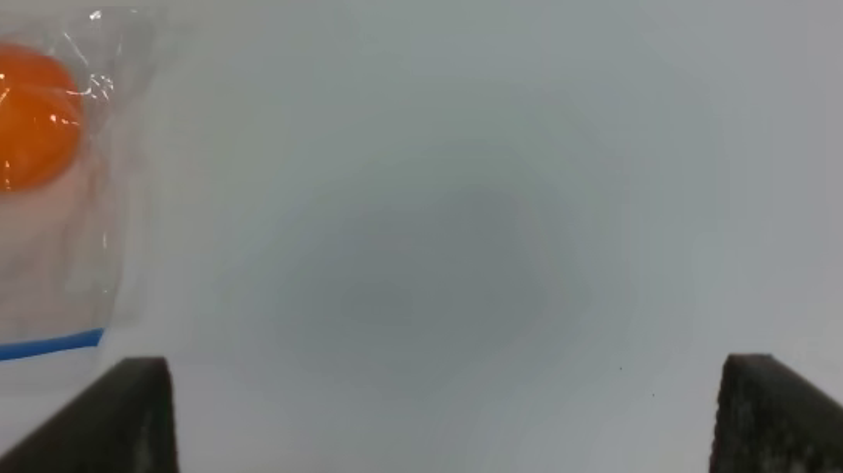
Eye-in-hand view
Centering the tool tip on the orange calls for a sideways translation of 20 centimetres left.
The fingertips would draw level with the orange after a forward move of 34 centimetres.
